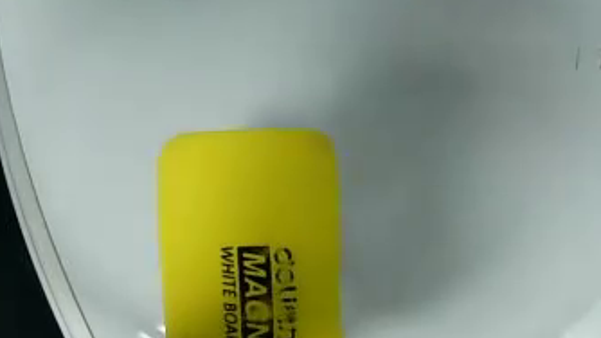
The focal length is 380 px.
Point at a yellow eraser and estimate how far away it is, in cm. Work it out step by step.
Pixel: (251, 196)
Endpoints: (167, 317), (339, 309)
Size in the image = sqrt((339 - 167)^2 + (317 - 309)^2) = 172 px
Real size: about 4.3 cm
Distance from the camera = focal length * real size / size in the image = 380 * 4.3 / 172 = 9.5 cm
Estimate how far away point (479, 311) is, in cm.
16.3
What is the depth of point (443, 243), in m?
0.166
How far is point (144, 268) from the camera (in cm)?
17.8
